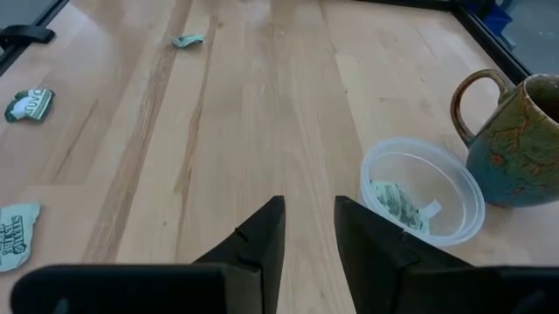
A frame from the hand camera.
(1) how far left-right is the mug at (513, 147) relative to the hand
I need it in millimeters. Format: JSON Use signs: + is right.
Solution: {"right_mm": 188}
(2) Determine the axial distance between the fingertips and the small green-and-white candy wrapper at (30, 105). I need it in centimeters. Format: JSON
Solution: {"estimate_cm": 19.8}
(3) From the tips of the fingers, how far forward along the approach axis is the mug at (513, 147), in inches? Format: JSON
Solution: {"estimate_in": 5.2}
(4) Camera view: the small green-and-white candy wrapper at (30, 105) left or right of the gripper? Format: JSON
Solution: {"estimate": "left"}
